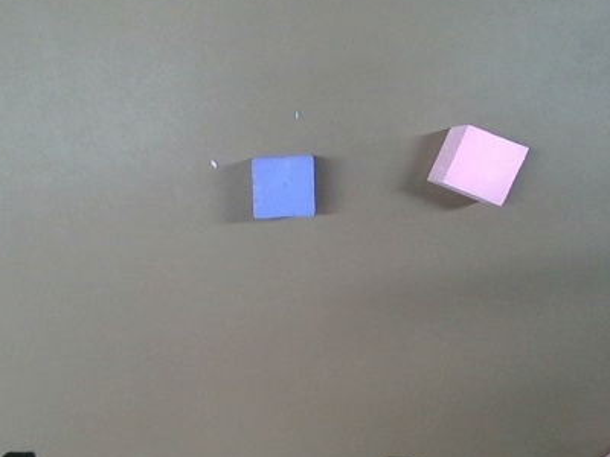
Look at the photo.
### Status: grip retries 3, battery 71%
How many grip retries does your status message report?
3 retries

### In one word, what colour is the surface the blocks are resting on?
Brown

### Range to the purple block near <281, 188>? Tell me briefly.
Around 0.568m.

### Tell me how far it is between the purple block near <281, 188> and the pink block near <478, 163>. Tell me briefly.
That's roughly 0.189m.

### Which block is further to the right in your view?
the pink one

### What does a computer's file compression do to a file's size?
makes it smaller

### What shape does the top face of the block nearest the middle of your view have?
a square

